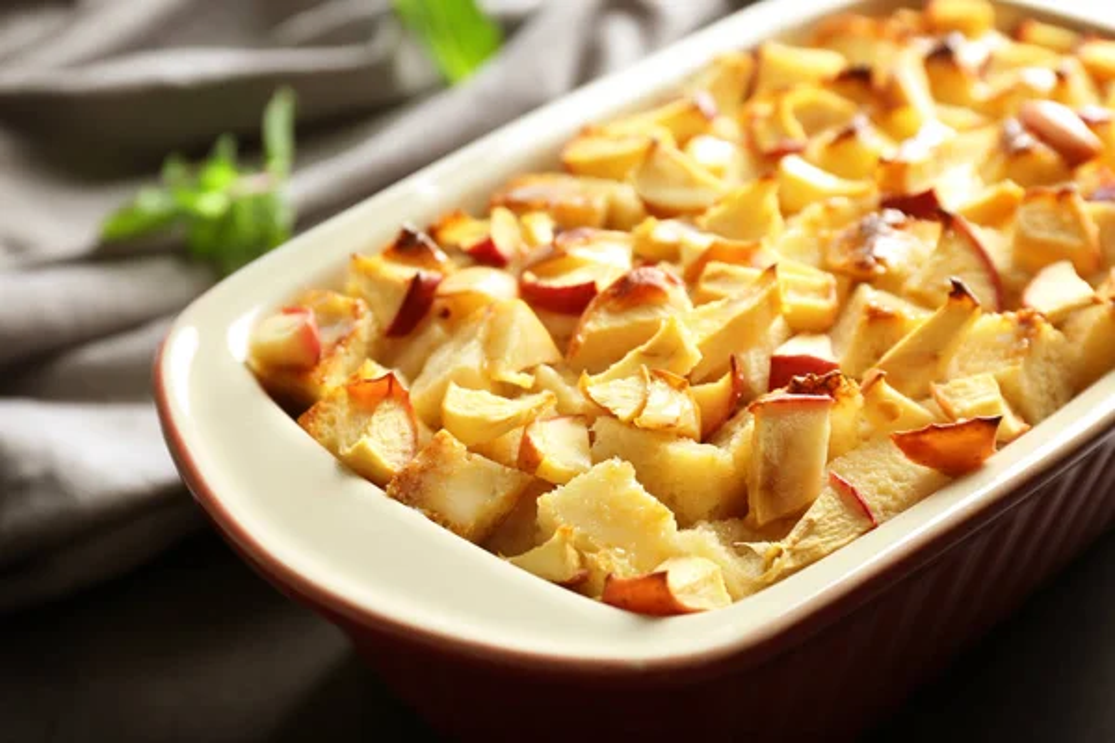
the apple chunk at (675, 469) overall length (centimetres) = 3
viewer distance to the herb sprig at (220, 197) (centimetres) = 52
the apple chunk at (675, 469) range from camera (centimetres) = 38
